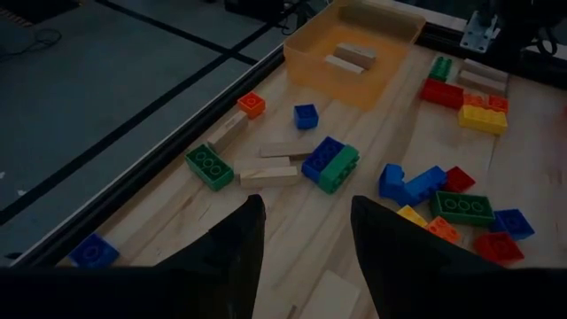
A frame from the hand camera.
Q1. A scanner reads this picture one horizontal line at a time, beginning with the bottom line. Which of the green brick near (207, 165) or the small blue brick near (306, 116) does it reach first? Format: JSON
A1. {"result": "the green brick"}

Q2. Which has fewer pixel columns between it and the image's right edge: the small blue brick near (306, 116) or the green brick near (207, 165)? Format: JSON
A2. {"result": "the small blue brick"}

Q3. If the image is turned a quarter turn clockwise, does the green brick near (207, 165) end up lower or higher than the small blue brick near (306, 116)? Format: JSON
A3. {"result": "higher"}

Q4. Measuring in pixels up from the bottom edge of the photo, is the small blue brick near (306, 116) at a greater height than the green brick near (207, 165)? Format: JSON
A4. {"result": "yes"}

